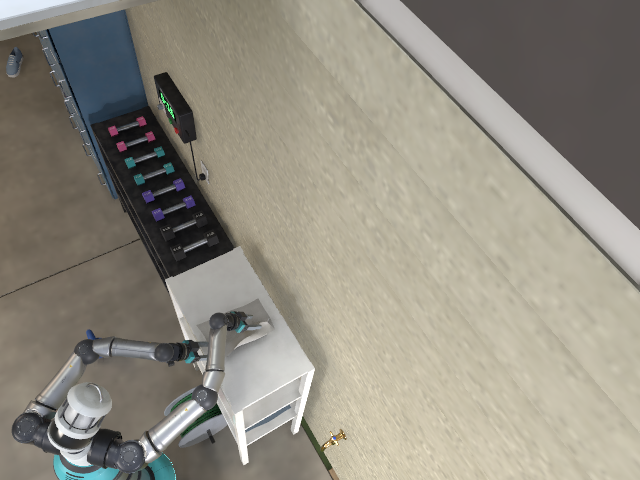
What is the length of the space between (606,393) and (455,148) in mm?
463

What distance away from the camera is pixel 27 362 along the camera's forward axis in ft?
10.329

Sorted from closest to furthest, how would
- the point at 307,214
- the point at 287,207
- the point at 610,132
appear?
the point at 610,132
the point at 307,214
the point at 287,207

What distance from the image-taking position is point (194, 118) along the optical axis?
8.014 ft

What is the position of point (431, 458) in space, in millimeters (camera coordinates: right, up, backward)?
(341, -668, -1605)

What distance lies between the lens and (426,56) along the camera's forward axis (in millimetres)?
893

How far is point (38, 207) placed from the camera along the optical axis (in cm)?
372.7

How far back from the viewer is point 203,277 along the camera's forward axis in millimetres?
2283

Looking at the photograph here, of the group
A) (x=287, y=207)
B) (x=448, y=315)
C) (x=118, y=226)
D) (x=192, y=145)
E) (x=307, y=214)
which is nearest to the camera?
(x=448, y=315)

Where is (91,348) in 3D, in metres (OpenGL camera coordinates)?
(-0.810, -0.385, -1.860)

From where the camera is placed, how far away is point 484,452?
1.281 metres

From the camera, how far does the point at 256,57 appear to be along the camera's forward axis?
150.8 cm

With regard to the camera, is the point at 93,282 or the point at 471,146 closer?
the point at 471,146

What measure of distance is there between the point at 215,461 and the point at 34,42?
391.9 cm

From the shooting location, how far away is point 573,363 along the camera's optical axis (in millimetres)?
875

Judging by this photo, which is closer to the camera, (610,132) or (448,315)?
(610,132)

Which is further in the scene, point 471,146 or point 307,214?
point 307,214

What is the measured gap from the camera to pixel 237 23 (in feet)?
4.971

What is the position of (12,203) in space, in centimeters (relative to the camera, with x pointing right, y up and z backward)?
(-218.3, 25.9, -372.5)

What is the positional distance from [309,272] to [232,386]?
1.857 feet

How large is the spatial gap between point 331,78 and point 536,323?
67.6 centimetres

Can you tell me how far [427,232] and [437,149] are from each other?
0.680ft

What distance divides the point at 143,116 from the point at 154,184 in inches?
20.69
